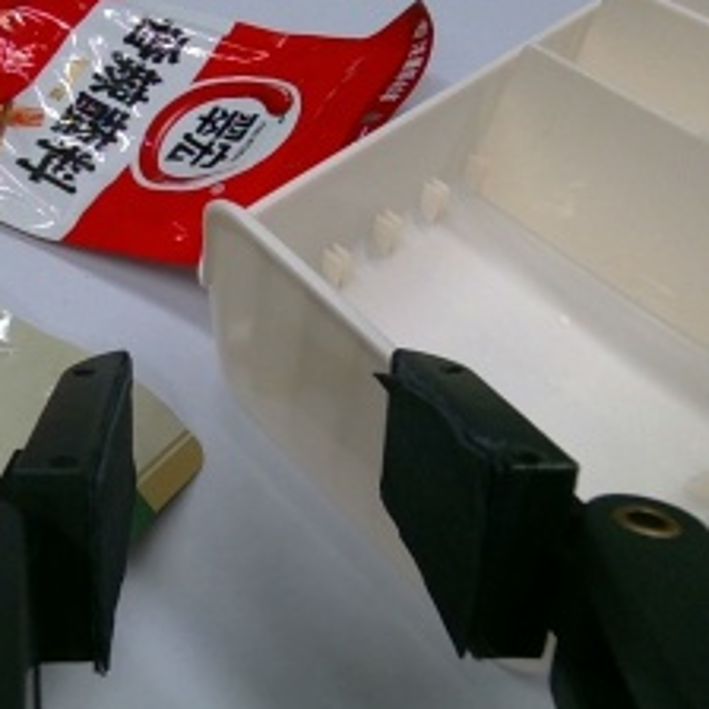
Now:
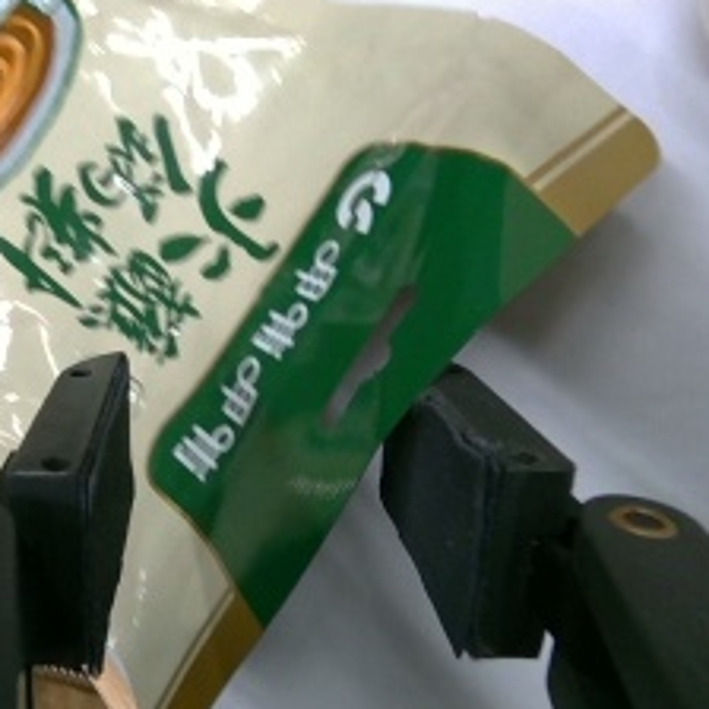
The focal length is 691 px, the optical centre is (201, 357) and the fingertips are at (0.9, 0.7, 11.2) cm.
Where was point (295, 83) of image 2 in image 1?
[8, 380]
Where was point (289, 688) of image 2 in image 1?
out of view
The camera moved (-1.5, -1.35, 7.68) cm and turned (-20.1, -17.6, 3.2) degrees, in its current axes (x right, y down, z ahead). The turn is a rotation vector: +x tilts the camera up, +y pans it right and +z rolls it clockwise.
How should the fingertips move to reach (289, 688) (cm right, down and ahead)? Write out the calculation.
Match in image 1: out of view, so can't triangulate
Depth by eye ≈ 12.2 cm
Right of the camera = (x - centre x) · depth / focal length = (289 - 201) · 12.2 / 691 = 1.6 cm
Down from the camera = (y - centre y) · depth / focal length = (688 - 357) · 12.2 / 691 = 5.8 cm
From the fingertips = (right, down, depth) - fingertips = (1.6, 5.8, 12.2) - (0.9, 0.7, 11.2) = (0.7, 5.1, 1.0) cm
If I closed now, would that point be between the fingertips? no
